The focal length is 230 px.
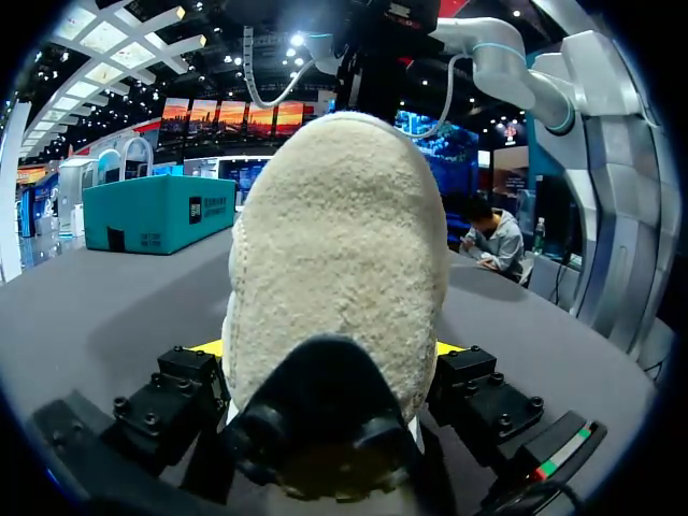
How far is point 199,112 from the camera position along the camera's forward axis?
144.16 inches

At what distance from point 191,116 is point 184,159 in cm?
105.4

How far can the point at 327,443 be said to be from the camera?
0.04 metres

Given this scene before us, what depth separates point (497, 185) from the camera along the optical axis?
3532 mm

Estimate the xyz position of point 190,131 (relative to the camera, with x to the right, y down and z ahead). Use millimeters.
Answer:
(-3289, -2830, 3747)

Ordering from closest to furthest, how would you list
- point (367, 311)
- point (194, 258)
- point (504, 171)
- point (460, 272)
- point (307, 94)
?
1. point (367, 311)
2. point (194, 258)
3. point (460, 272)
4. point (504, 171)
5. point (307, 94)

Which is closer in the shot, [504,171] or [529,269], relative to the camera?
[529,269]

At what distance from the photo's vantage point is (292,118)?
419.3 cm

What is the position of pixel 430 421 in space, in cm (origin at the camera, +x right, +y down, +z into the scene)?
(4.8, 8.5, 8.8)

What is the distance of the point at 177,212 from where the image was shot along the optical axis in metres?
0.33

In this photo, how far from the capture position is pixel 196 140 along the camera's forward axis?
3848mm

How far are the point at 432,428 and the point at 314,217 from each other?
113 millimetres

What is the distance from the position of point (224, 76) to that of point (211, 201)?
17.137ft

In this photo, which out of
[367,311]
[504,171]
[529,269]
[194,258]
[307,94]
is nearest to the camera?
[367,311]

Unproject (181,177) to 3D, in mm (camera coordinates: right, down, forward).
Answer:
(-281, -144, 322)

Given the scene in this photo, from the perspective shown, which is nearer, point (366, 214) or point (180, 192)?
point (366, 214)

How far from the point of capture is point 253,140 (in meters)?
4.17

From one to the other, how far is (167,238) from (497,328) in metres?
0.48

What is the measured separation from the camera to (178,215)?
1.102ft

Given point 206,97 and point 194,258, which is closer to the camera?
point 194,258

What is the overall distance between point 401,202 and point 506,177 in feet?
15.89

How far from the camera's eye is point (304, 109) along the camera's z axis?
13.622ft

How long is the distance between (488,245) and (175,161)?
18.787 ft
